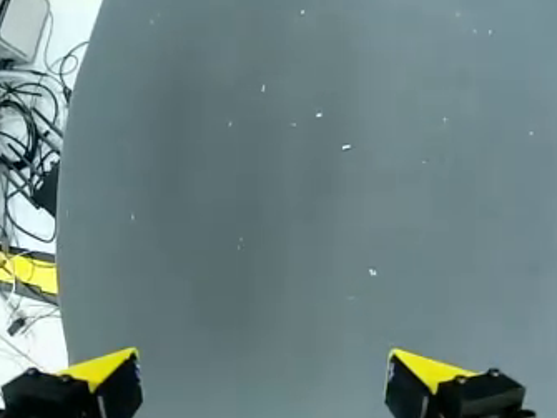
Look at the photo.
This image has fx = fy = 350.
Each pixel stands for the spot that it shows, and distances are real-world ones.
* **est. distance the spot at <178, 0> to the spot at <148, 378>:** 30.8cm
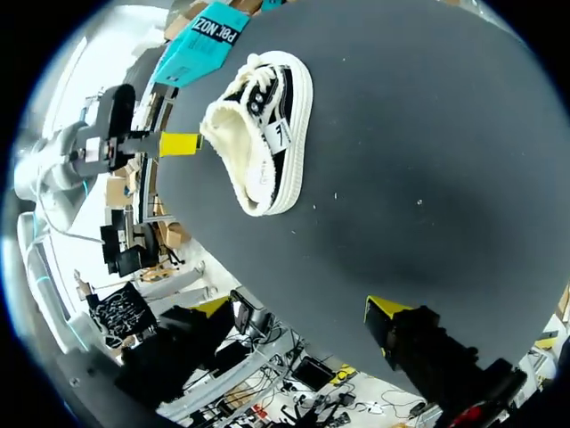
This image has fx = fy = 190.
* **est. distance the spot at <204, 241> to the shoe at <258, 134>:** 30.2cm
